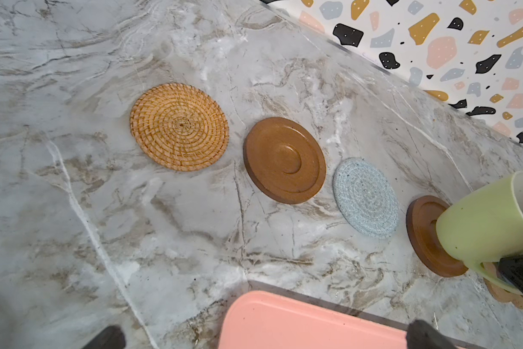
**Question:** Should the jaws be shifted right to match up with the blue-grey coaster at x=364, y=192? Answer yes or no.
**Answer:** Yes

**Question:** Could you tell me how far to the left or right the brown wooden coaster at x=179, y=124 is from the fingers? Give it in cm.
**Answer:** Close to 9.0cm left.

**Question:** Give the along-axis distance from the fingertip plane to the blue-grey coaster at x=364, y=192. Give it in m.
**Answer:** Something like 0.277m.

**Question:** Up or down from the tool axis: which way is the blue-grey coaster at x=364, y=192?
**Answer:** You'd move down.

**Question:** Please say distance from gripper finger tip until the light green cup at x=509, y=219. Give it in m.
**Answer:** Estimated at 0.318m.

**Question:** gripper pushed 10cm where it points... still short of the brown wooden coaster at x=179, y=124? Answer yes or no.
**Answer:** Yes

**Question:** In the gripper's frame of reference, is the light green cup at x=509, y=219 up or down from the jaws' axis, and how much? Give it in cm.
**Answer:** Go 7.6cm down.

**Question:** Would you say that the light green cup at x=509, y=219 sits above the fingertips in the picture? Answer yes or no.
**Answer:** Yes.

